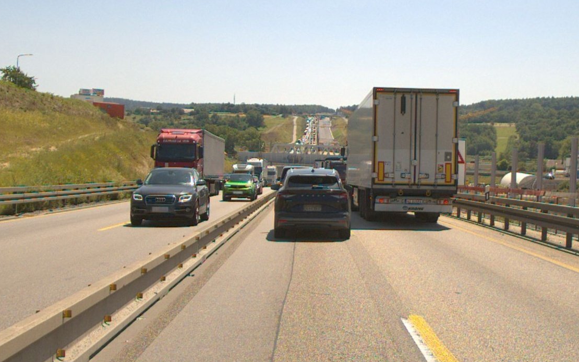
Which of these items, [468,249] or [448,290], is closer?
[448,290]

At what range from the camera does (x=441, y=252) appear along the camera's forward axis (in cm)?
1663

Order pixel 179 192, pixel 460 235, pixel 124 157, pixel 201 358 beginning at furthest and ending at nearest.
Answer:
pixel 124 157 > pixel 179 192 > pixel 460 235 > pixel 201 358

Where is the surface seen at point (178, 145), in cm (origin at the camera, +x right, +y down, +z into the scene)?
(-663, -205, 5054)

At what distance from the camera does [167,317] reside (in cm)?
885

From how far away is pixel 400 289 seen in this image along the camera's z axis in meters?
11.2

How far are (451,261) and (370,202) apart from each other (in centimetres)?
1239

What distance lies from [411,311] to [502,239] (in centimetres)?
1132

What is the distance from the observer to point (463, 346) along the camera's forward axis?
7.47 metres

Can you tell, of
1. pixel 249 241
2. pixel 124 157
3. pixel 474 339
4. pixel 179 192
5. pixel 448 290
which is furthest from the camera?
pixel 124 157

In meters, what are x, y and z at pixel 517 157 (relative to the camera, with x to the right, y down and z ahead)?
(12.05, -1.20, 44.08)

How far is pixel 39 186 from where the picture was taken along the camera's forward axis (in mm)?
31459

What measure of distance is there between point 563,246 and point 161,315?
11.9 meters

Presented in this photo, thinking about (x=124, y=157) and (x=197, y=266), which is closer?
(x=197, y=266)

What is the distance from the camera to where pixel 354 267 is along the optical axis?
13.7 metres

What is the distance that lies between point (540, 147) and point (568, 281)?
27.9 m

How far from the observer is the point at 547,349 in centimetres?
744

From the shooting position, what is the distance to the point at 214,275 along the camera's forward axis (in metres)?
12.4

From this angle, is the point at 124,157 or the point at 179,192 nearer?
the point at 179,192

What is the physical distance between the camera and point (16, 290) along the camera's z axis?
35.6ft

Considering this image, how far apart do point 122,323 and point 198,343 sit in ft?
2.86

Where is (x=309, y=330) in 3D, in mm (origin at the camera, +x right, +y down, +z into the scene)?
(195, 1369, 8107)

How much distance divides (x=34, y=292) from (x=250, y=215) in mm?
16491
